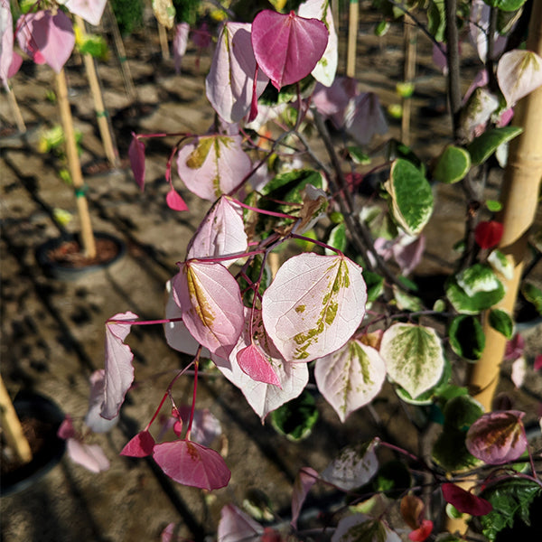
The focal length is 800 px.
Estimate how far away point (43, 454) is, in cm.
149.4
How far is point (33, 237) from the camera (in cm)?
246.5
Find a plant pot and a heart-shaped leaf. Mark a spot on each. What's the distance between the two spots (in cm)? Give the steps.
Plant pot: at (73, 257), depth ≈ 226.2 cm
Heart-shaped leaf: at (313, 305), depth ≈ 56.3 cm
Difference across the image ≈ 59.1 cm
Depth difference = 226.2 - 56.3 = 169.9 cm
Straight-line distance = sqrt(difference across the image^2 + depth difference^2) = sqrt(59.1^2 + 169.9^2) = 179.9 cm
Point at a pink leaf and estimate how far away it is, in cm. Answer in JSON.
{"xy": [117, 365], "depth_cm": 60.1}
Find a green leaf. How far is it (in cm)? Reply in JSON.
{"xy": [409, 196], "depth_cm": 73.3}
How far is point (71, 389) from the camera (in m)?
1.758
